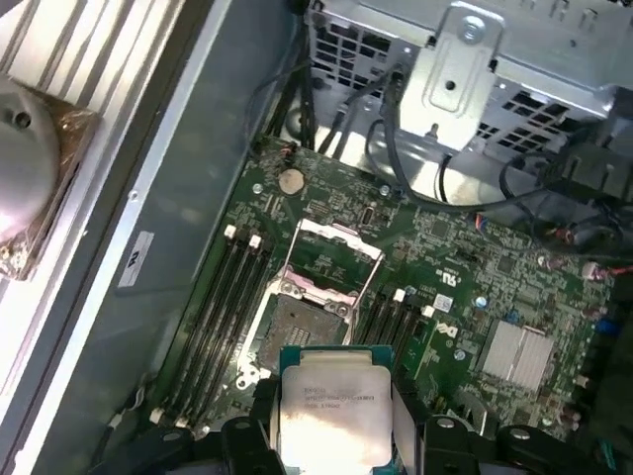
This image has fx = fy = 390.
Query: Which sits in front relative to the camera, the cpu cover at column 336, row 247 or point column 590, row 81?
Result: point column 590, row 81
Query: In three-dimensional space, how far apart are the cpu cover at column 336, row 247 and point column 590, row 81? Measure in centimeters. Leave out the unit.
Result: 19
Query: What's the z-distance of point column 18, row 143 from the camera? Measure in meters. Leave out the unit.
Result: 0.29
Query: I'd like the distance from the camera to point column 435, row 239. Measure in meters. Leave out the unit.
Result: 0.31
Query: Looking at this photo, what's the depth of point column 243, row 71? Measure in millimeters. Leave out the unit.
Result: 240
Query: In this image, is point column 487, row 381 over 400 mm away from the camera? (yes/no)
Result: No
